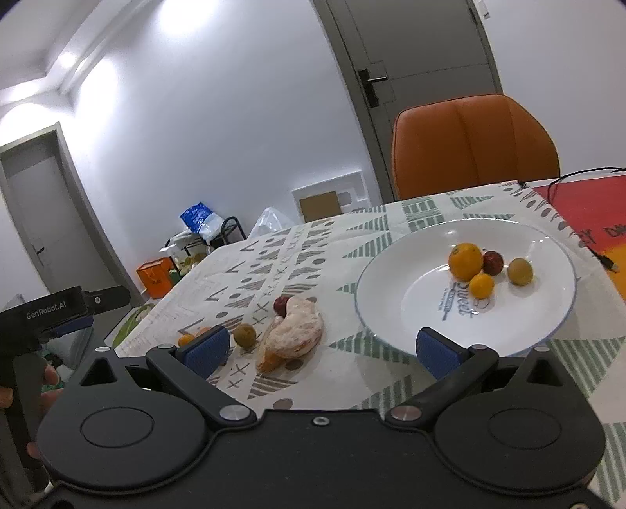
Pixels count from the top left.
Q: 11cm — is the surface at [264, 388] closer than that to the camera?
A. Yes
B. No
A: B.
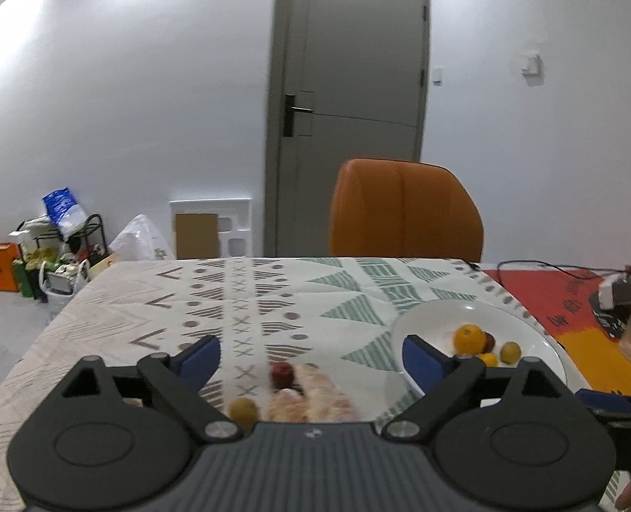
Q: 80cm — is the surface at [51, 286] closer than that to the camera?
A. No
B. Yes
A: A.
